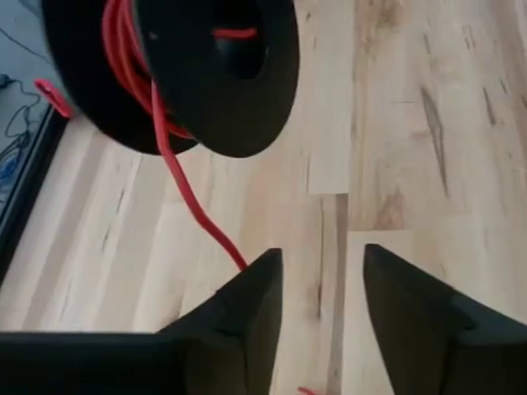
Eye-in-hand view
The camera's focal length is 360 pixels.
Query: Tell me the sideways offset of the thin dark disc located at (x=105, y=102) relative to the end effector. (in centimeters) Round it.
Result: Close to 6 centimeters left.
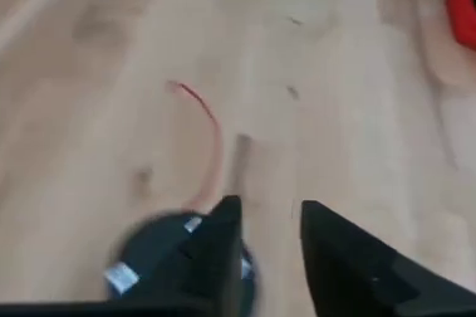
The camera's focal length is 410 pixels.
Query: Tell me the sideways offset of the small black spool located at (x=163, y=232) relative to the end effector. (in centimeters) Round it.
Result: Close to 4 centimeters left.
